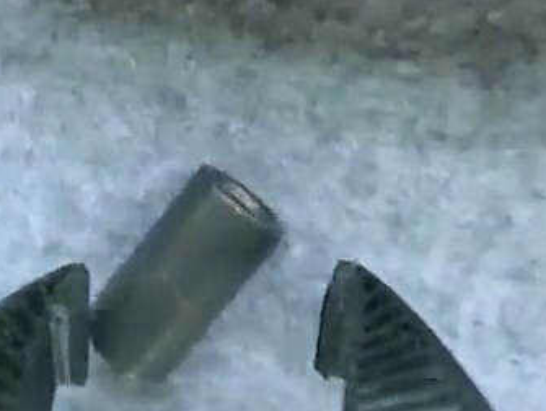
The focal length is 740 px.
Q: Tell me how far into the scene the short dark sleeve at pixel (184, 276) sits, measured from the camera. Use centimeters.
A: Depth: 12.8 centimeters.
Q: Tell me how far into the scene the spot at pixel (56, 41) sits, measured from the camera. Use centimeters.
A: Depth: 13.8 centimeters.
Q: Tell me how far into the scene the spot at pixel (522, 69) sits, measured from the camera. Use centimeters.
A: Depth: 13.0 centimeters.
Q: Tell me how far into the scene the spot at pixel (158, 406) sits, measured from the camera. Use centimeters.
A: Depth: 14.9 centimeters.
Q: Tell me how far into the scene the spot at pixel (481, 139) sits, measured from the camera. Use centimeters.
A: Depth: 13.3 centimeters.
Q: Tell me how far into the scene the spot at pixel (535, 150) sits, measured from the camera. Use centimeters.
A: Depth: 13.2 centimeters.
